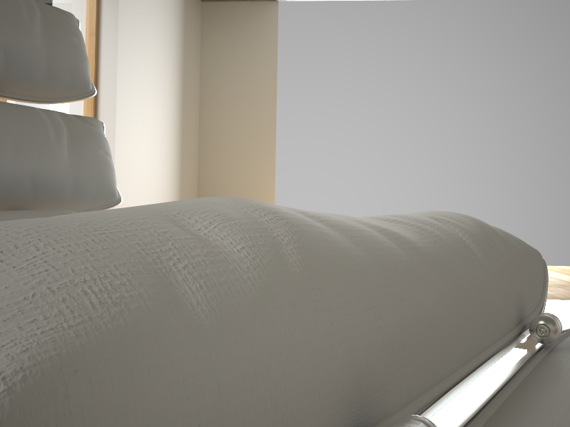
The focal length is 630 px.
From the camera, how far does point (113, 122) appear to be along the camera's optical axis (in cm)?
395

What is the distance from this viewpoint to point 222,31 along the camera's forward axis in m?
6.02

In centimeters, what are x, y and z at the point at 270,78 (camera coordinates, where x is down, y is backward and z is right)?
(-128, -597, -14)

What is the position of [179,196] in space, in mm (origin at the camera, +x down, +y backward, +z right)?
(-146, -5408, -896)

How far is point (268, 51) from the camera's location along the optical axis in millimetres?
5976

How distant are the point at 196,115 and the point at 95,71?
6.66 feet

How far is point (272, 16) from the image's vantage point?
5.98 meters

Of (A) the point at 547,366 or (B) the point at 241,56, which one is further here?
(B) the point at 241,56

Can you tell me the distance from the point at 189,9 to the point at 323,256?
18.9ft

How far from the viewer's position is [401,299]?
0.26m

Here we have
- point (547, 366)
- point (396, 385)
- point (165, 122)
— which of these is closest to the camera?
point (396, 385)

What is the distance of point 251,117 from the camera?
19.7ft

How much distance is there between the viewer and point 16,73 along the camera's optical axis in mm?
772

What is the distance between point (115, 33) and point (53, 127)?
346 centimetres

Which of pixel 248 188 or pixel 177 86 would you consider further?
pixel 248 188

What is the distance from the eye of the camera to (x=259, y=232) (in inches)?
8.0

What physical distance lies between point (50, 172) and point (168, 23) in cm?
454

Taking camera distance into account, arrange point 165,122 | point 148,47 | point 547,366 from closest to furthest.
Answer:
point 547,366
point 148,47
point 165,122

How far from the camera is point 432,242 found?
0.35 metres

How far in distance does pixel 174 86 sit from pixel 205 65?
934 mm

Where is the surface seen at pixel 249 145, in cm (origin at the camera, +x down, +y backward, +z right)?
(-64, -599, -34)

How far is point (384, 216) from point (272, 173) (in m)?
5.60

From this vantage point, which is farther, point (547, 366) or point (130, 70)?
point (130, 70)
